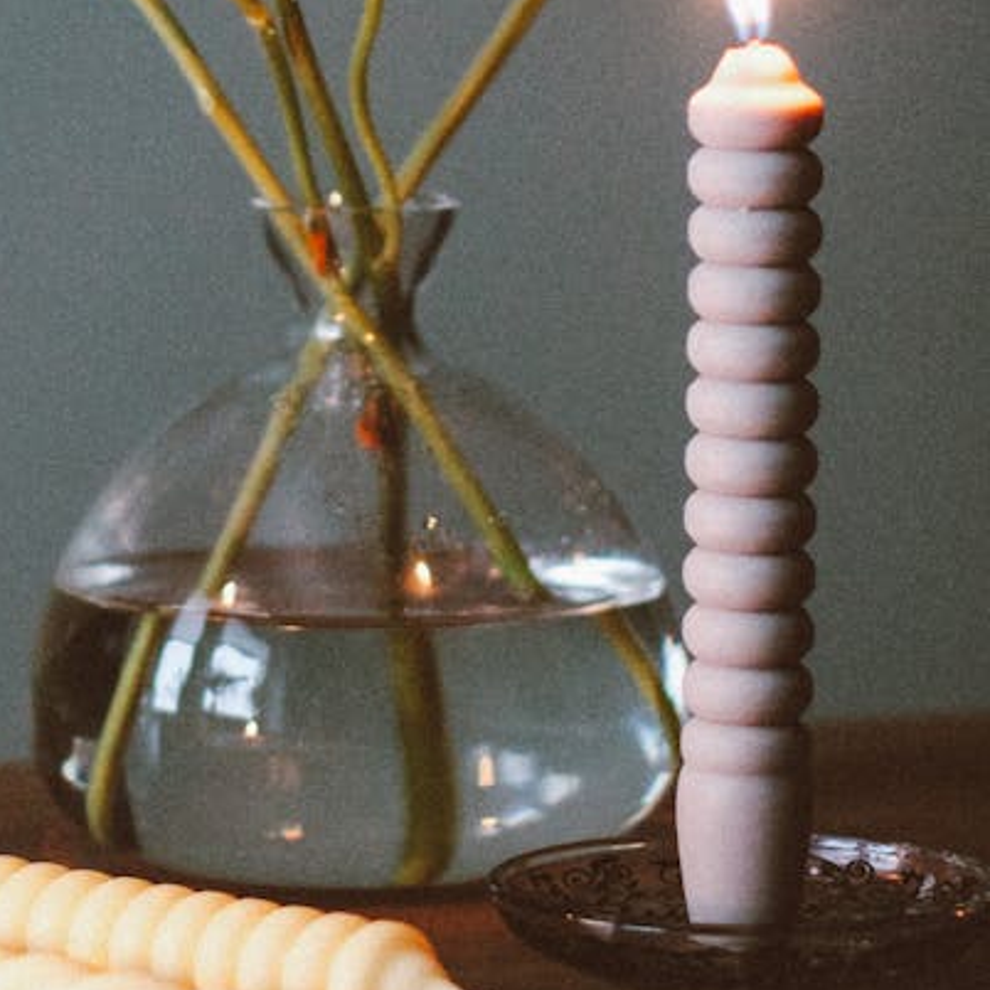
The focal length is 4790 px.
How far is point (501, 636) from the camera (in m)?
0.996
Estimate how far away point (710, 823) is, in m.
0.941
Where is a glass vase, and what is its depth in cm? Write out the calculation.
Position in the image: (358, 614)
Opposite edges: (129, 853), (540, 422)
Span in the image = √((540 - 129)² + (853 - 422)²) = 596 px
Physical span ≈ 12.6 cm
Distance = focal length × physical span / span in the image = 4790 × 12.6 / 596 = 101.3 cm
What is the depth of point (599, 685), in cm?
100.7
